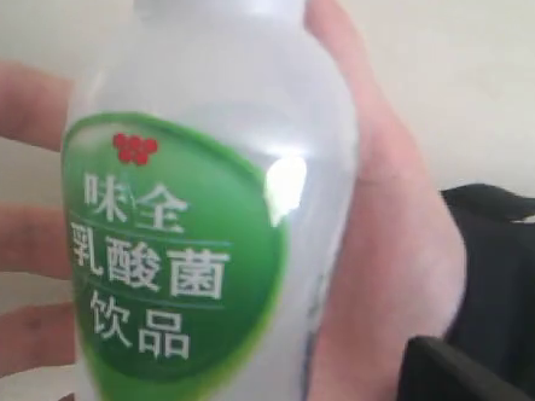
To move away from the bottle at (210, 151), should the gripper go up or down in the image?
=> down
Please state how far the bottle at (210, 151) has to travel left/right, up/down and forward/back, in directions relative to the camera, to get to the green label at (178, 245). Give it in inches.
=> 0.2 to the left, 0.6 down and 0.2 forward
